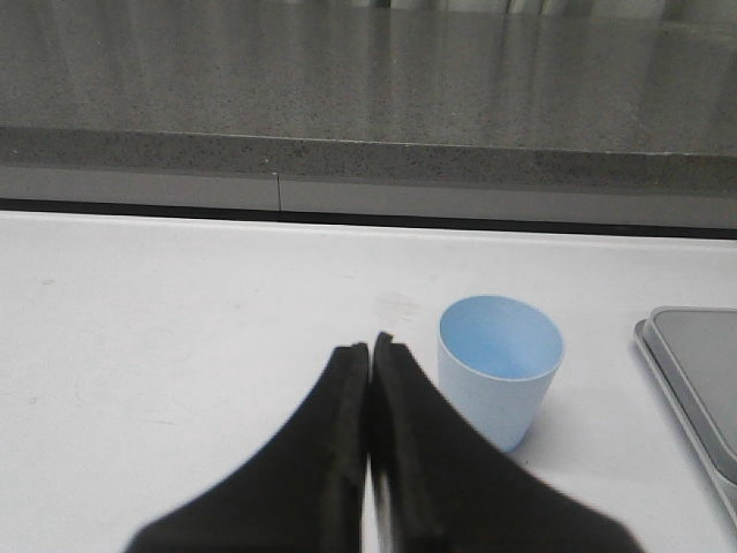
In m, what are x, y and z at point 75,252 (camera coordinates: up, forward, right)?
(-0.002, 0.530, -0.274)

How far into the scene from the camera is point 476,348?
39.5cm

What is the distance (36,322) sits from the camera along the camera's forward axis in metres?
0.454

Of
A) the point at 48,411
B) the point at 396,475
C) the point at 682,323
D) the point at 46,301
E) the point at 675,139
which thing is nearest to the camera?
the point at 396,475

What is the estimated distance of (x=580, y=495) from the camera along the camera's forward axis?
0.347 metres

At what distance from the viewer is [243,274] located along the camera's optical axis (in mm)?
511

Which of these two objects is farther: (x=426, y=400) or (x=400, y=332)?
(x=400, y=332)

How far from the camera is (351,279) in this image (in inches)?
20.17

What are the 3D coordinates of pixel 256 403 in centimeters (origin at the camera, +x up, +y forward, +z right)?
(-10.6, 39.4, -7.9)

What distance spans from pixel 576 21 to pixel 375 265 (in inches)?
28.78

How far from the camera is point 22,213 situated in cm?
58.4

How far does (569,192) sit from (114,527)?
1.566ft

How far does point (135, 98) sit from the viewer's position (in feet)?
1.979

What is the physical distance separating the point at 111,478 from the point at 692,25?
1.118 m

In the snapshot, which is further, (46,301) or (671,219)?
(671,219)

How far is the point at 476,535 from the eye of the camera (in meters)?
0.058

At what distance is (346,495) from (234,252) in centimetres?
48.4

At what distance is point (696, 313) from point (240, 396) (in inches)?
13.58

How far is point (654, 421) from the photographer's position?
15.45 inches

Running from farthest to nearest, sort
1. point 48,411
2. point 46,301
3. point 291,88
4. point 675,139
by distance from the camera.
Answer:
1. point 291,88
2. point 675,139
3. point 46,301
4. point 48,411

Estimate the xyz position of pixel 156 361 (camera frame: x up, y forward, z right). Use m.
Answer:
(-0.082, 0.423, -0.159)

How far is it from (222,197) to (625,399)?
1.346 feet

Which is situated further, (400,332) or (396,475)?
(400,332)
